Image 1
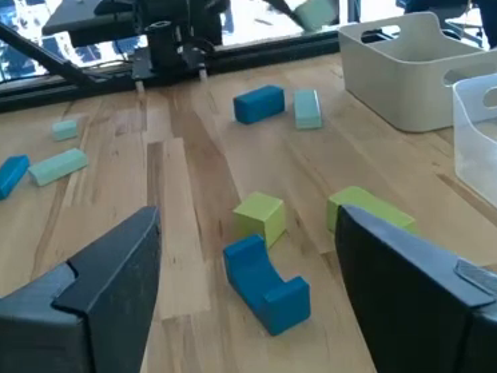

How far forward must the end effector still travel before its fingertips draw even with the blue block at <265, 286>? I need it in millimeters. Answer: That'd be 143 mm.
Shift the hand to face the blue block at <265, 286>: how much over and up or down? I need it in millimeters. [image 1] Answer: Slide 25 mm to the right and 132 mm down.
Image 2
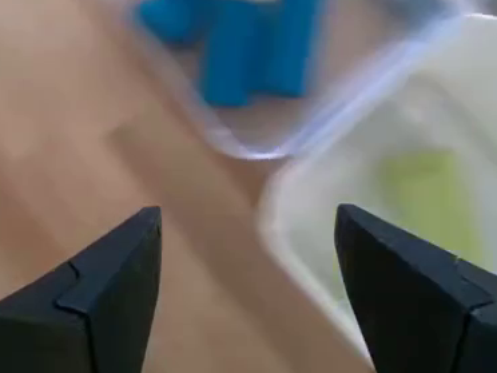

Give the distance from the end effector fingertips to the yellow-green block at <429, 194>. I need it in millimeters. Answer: Looks like 191 mm.
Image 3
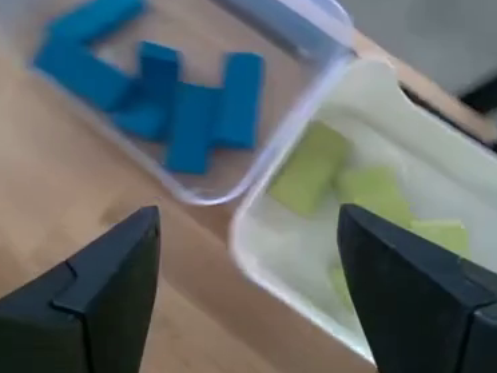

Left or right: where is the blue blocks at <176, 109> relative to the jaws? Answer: Left, that's it.
